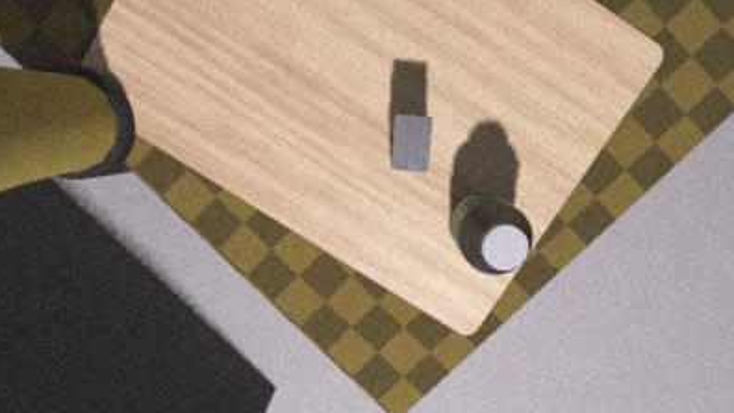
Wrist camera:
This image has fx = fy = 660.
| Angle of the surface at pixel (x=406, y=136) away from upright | 90 degrees |
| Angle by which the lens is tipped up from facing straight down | 6 degrees |
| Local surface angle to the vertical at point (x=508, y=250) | 90 degrees |
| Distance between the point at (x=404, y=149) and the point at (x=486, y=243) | 9.3 cm |
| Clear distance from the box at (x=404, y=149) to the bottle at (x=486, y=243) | 4.1 cm |
